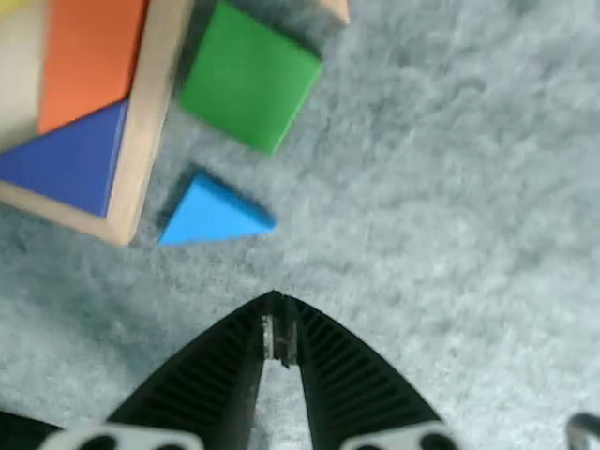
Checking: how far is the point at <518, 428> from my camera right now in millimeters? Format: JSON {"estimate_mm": 221}
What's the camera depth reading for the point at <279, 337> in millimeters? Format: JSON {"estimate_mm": 112}
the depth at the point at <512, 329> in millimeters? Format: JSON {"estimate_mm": 187}
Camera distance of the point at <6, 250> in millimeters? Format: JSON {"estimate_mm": 184}
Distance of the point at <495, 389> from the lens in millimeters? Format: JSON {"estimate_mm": 207}
